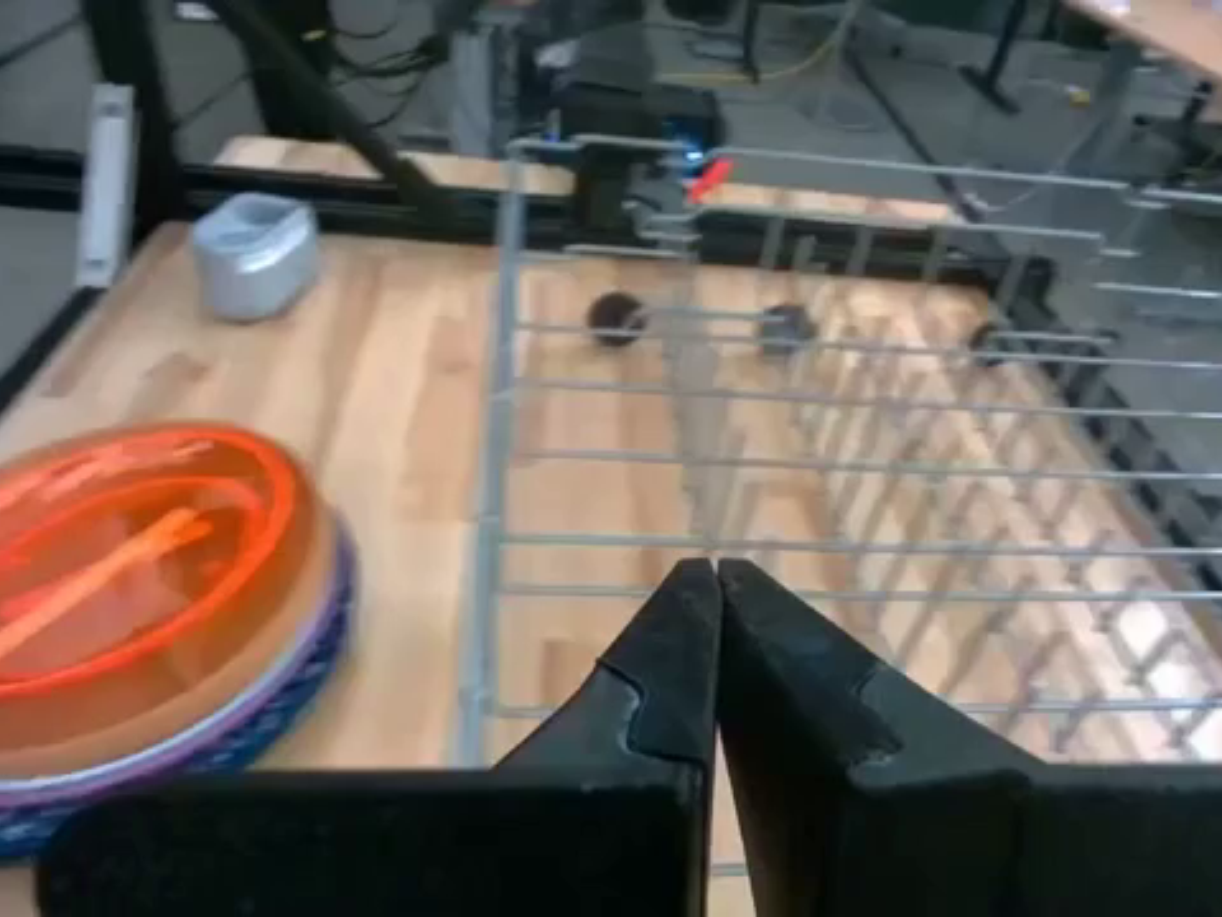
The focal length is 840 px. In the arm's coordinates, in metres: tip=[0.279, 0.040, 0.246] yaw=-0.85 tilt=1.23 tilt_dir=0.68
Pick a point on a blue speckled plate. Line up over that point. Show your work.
Blue speckled plate: at (230, 727)
Spot straight below the gripper: below the picture
Error right in the picture ≈ -0.151 m
Error up in the picture ≈ 0.104 m
Picture right, in the arm's axes = (cos(yaw), sin(yaw)) = (cos(-0.85), sin(-0.85)) = (0.660, -0.751)
Picture up, in the arm's axes = (-sin(yaw), cos(yaw)) = (0.751, 0.660)
Move = error right × picture right + error up × picture up = -0.151 × (0.660, -0.751) + 0.104 × (0.751, 0.660) = (-0.022, 0.182) m
New position = tip + move = (0.279, 0.040) + (-0.022, 0.182) = (0.257, 0.222) m
Distance to move = √((-0.022)² + 0.182²) = 0.183 m
Lined up already (within 0.02 m)? 0.183 ≥ 0.02, so no
